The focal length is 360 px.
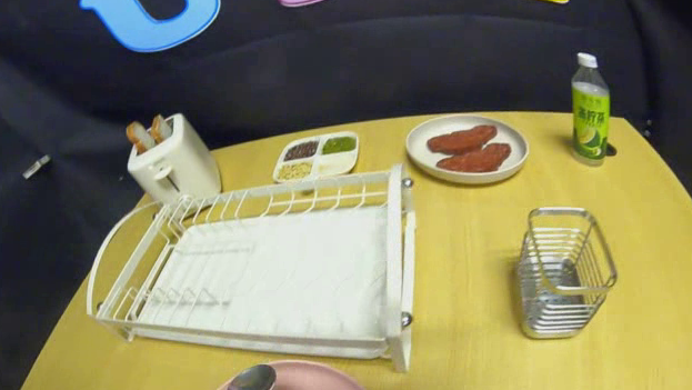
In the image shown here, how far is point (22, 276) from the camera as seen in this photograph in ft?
2.172

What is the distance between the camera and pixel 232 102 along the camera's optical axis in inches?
31.53

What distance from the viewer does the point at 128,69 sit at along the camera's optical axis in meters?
0.715

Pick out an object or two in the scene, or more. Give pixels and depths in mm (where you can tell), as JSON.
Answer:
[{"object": "green-labelled bottle", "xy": [590, 110]}, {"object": "white wire dish rack", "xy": [273, 270]}, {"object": "white toaster", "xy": [177, 161], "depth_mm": 556}, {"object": "silver wire basket", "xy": [562, 272]}, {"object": "divided white condiment dish", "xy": [318, 156], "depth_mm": 657}]

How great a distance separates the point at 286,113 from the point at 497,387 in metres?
0.736

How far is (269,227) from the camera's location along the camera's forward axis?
52.4cm

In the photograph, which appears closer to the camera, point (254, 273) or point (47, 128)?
point (254, 273)

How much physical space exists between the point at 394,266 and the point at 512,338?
15.7cm

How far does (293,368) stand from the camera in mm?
315

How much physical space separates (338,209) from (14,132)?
928 millimetres

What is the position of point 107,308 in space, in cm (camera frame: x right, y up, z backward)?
(-32.6, -16.6, -39.8)

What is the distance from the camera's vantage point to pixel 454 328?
1.099 ft

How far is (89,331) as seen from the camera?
45.0 centimetres

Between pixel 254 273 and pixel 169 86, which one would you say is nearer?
pixel 254 273

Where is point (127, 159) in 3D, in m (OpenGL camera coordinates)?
(-0.589, 0.146, -0.886)

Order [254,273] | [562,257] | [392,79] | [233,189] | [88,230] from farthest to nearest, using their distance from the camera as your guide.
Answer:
[88,230], [392,79], [233,189], [254,273], [562,257]

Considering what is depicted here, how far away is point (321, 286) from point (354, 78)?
54.3 centimetres

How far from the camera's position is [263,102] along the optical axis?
31.59 inches
